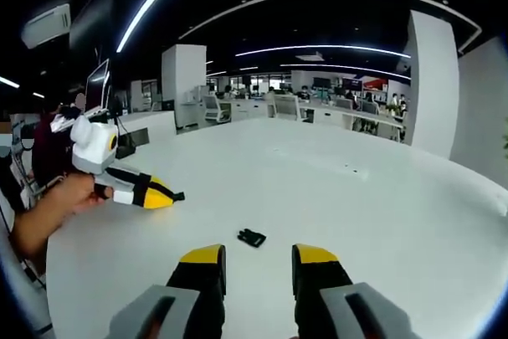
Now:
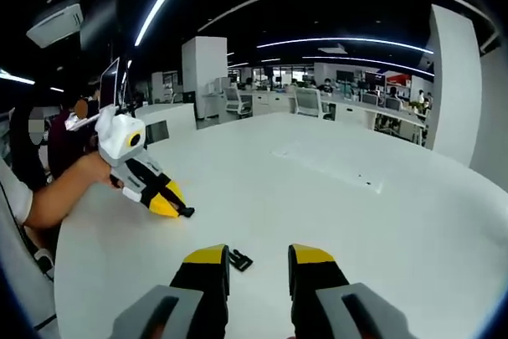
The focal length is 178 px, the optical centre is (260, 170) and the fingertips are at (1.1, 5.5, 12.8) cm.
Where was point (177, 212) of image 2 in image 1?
[171, 199]
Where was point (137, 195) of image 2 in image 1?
[130, 194]
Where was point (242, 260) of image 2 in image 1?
[255, 237]
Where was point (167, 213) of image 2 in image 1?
[161, 205]
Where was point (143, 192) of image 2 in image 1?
[134, 191]
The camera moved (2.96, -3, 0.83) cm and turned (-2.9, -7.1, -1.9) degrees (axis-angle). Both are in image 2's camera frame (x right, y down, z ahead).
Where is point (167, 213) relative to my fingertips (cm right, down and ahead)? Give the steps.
Match in image 1: (161, 205)
Lens distortion: large, but it has little effect on this depth
Corrected for the turn = (161, 205) rotated by (2.9, 7.1, 1.9) degrees = (188, 191)
Shift in y = 191 − 213 = -22 px
Pixels from centre = 191 − 170 = 21 px
Depth = (focal length × move down − pixels from centre × move ahead) ÷ shift = (178 × (-3) − 21 × 0.83) ÷ (-22) = (-534 − 17.43) ÷ (-22) = -551.43 ÷ (-22) = 25.1 cm
Right of the camera ≈ -14.9 cm
Down from the camera ≈ 7.0 cm
From the fingertips = (right, down, depth) − fingertips = (-14.9, 7.0, 25.1) − (1.1, 5.5, 12.8) = (-16.0, 1.5, 12.3) cm
Between the fingers? no
